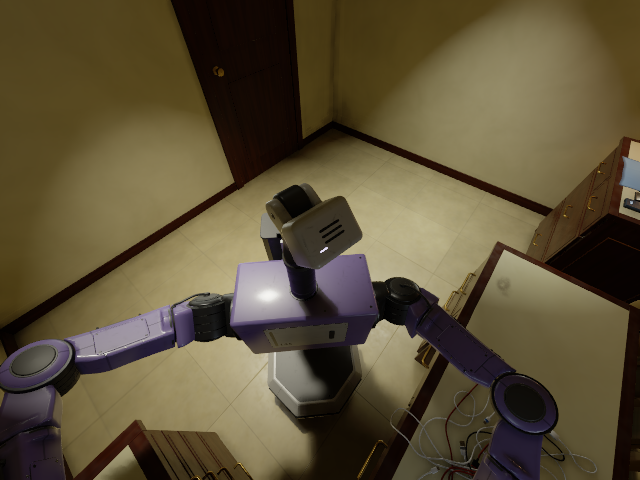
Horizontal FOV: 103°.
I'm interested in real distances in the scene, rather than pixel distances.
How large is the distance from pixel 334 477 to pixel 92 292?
198.8cm

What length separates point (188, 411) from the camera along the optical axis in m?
1.390

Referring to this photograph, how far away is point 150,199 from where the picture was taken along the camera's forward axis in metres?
1.907

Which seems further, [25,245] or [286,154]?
[286,154]

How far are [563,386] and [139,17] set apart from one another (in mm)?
2468

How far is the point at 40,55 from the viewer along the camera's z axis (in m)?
1.175

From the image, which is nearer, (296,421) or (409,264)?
(296,421)

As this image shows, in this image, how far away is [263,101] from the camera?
87.07 inches

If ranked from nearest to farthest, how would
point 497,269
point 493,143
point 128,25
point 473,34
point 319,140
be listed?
1. point 497,269
2. point 128,25
3. point 473,34
4. point 493,143
5. point 319,140

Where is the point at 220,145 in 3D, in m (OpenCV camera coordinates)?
(-0.840, -0.798, 2.131)

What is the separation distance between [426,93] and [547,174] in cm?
120.9

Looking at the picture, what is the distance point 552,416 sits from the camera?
41.6 centimetres

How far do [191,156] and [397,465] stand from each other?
7.175 ft

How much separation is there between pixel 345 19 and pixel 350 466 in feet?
10.940

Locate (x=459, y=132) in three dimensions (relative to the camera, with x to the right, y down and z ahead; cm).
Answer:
(126.6, -97.5, 229.0)

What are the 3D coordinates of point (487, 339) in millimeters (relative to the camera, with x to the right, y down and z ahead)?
(580, 345, 874)

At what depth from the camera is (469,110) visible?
7.003ft

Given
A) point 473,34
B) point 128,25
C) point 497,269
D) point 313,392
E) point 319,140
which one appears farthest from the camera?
point 319,140

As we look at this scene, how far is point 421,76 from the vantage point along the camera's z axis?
221.2cm

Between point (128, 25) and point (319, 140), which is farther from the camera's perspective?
point (319, 140)

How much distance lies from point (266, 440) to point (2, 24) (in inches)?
87.64

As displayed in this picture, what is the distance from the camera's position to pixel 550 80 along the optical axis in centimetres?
172.0

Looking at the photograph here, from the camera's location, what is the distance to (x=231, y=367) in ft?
4.996
